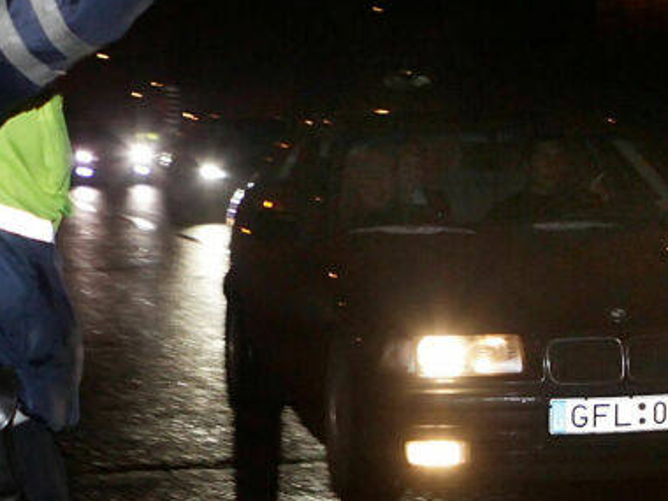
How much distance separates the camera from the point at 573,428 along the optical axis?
671cm

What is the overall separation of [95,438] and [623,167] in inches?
113

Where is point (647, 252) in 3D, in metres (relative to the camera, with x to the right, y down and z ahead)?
(1.32, 0.01, 7.62)

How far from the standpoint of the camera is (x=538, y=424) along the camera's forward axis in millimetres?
6702

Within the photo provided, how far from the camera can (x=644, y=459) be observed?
672cm

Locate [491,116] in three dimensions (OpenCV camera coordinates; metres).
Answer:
(0.75, -0.64, 8.69)

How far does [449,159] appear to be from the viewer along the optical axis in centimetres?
858

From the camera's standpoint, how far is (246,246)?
32.2 feet

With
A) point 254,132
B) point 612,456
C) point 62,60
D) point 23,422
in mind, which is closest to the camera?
point 62,60

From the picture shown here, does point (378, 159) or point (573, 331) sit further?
point (378, 159)

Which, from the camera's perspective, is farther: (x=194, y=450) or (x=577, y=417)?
(x=194, y=450)

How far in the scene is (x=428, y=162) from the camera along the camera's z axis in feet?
28.0

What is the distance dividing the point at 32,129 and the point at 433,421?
4.45 m

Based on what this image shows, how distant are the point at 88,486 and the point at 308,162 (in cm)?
214

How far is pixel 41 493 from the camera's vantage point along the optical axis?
8.20 ft

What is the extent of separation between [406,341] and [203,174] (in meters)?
20.2

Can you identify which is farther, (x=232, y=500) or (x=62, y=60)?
(x=232, y=500)

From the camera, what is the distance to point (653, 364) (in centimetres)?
677

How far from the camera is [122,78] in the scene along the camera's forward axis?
5056 cm

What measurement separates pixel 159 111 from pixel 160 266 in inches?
786

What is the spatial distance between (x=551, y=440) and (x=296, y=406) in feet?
9.41

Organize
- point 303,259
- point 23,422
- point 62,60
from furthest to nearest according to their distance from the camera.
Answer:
1. point 303,259
2. point 23,422
3. point 62,60

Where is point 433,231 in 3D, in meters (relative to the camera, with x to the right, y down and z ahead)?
(0.44, -0.09, 8.08)
